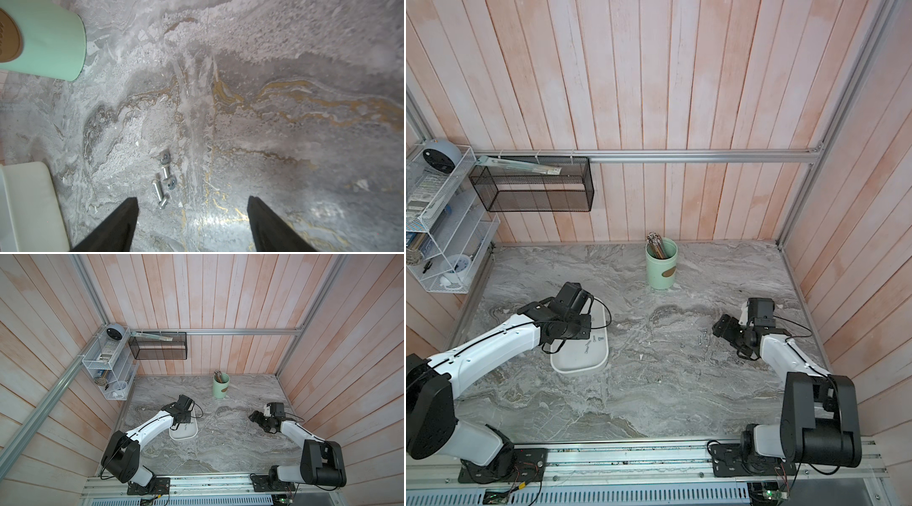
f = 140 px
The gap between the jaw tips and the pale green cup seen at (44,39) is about 0.267 m.
